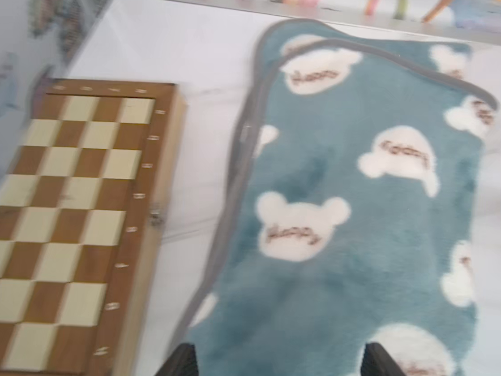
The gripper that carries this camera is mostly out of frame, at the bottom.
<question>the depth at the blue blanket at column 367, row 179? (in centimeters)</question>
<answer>22.8 cm.</answer>
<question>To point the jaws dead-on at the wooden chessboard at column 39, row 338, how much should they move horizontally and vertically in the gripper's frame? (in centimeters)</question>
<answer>15.9 cm left / 8.2 cm down.</answer>
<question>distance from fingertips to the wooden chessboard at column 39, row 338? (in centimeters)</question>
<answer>19.4 cm.</answer>
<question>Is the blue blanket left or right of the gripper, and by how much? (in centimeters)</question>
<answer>6.5 cm right.</answer>
